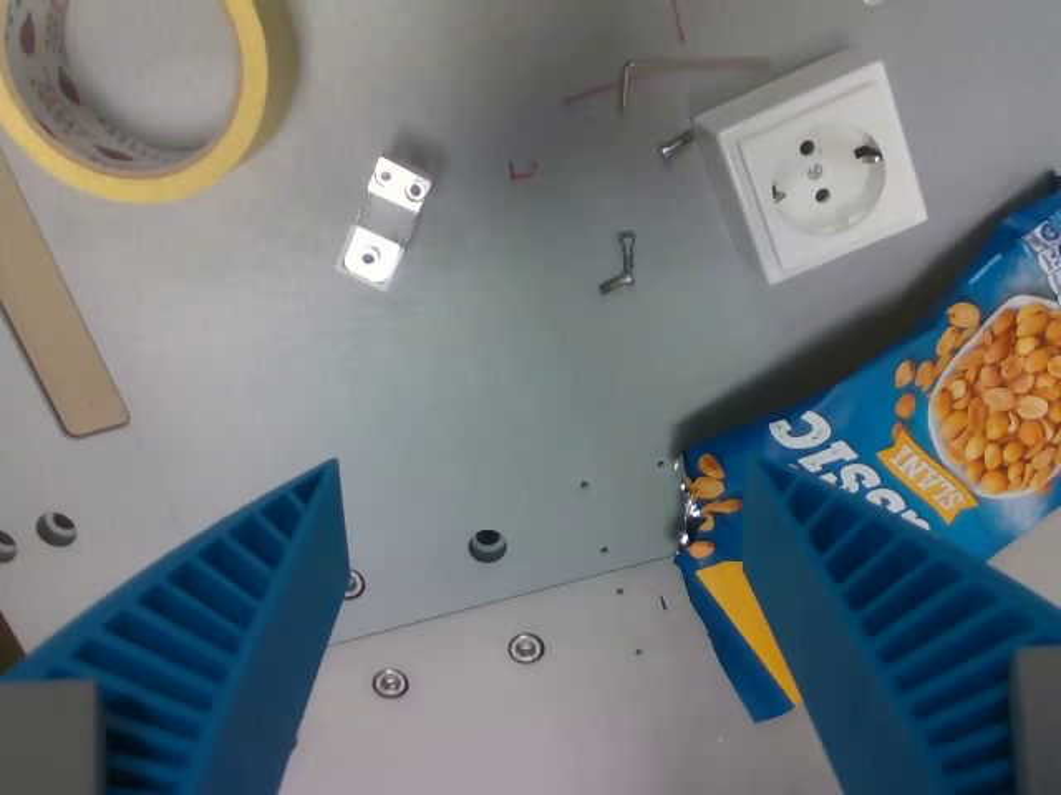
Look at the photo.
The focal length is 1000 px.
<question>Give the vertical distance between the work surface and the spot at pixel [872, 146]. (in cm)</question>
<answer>~3.7 centimetres</answer>
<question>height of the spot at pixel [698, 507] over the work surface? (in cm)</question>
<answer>~3.5 centimetres</answer>
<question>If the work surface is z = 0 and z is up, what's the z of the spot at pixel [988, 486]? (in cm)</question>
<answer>~3.3 centimetres</answer>
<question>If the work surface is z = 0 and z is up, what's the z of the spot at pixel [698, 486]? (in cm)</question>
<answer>~3.5 centimetres</answer>
